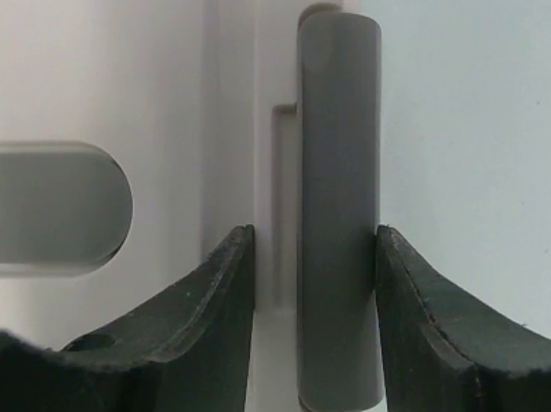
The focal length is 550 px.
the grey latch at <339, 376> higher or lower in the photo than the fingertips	lower
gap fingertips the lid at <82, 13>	98 millimetres
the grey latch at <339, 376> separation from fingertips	36 millimetres
